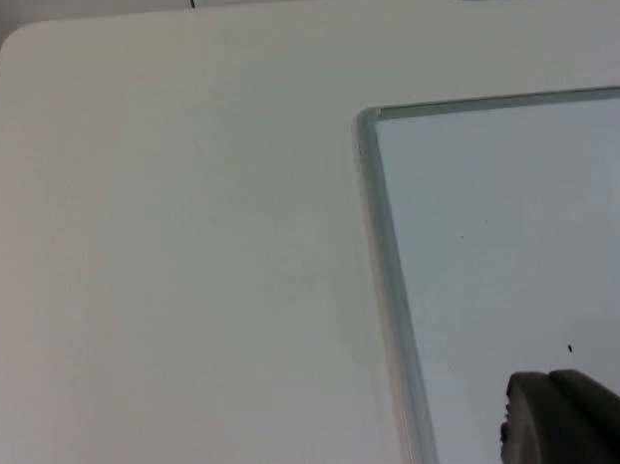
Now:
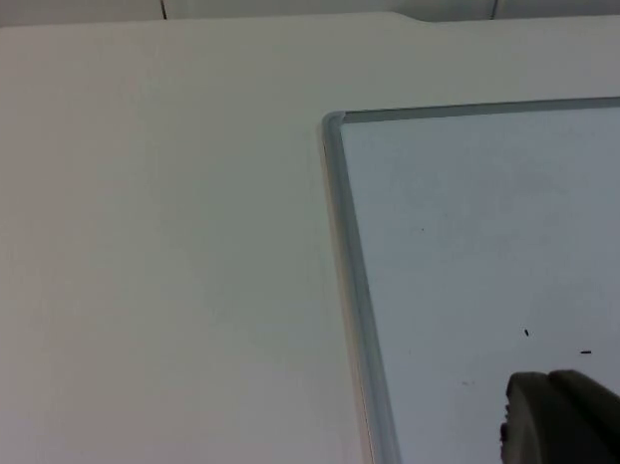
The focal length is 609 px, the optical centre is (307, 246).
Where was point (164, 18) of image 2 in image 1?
[192, 7]
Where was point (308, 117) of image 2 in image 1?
[342, 114]
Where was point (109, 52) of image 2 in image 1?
[138, 48]
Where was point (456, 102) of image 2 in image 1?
[496, 92]
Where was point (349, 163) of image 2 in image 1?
[385, 164]
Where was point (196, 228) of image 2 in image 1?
[232, 238]
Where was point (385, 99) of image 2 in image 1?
[421, 90]
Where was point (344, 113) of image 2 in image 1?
[379, 109]
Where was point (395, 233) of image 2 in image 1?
[433, 240]
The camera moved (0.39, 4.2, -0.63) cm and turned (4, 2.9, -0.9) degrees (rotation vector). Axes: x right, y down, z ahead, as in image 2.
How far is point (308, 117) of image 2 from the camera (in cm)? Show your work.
Match in image 1: (342, 114)
Lens distortion: small
Corrected for the turn = (342, 114) rotated by (-4, -2.9, 0.9) degrees = (313, 158)
Parallax in y = 158 - 117 = 41 px
Pixels from centre = 158 - 246 = -88 px
Depth = (focal length × move down - pixels from centre × move ahead) / parallax = (609 × 4.2 - (-88) × (-0.63)) / 41 = (2557.8 - 55.44) / 41 = 2502.36 / 41 = 61.0 cm
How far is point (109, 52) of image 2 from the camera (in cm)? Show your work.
Match in image 1: (138, 48)
Lens distortion: small
Corrected for the turn = (138, 48) rotated by (-4, -2.9, 0.9) degrees = (111, 89)
Parallax in y = 89 - 52 = 37 px
Pixels from centre = 89 - 246 = -157 px
Depth = (focal length × move down - pixels from centre × move ahead) / parallax = (609 × 4.2 - (-157) × (-0.63)) / 37 = (2557.8 - 98.91) / 37 = 2458.89 / 37 = 66.5 cm
